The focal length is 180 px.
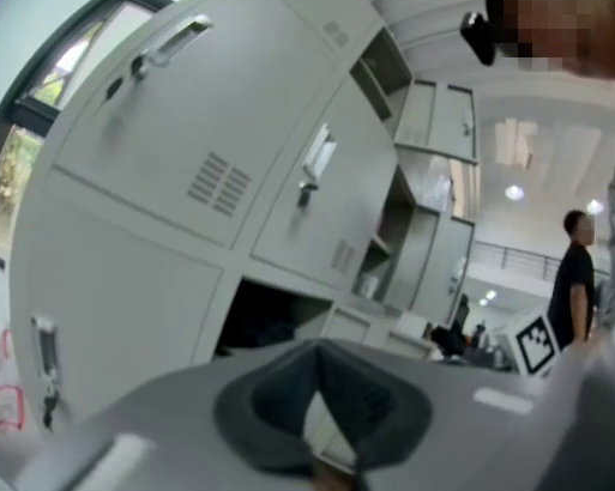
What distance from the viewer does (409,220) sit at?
2.214 ft

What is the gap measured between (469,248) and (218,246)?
2.556 feet

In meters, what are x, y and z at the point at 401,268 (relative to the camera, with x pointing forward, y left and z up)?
(0.632, -0.353, -0.088)

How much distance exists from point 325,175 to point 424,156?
24.34 inches

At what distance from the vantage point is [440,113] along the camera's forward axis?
442mm

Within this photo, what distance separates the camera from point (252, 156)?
0.797 feet

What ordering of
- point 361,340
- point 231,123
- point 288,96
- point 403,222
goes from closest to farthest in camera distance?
point 231,123 → point 288,96 → point 361,340 → point 403,222

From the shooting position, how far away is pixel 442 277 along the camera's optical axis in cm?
55.4

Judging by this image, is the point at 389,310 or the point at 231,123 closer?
the point at 231,123

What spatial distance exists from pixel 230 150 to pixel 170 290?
0.20m

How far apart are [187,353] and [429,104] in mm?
946

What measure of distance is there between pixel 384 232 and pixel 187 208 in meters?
0.73

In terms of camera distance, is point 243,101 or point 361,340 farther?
point 361,340

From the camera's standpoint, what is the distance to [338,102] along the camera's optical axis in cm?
31.9

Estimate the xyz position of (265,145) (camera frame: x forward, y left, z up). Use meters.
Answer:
(0.252, 0.064, 0.151)

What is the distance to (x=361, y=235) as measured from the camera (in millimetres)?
438

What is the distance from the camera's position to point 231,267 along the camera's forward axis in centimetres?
25.3

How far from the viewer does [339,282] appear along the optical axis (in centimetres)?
41.5

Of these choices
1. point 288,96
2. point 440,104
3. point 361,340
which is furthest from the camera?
point 440,104

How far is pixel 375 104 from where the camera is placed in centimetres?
54.1

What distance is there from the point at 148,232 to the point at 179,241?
0.04 m

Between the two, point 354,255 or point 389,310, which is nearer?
point 354,255

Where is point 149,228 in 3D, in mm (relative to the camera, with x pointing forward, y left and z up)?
(179, 190, 22)
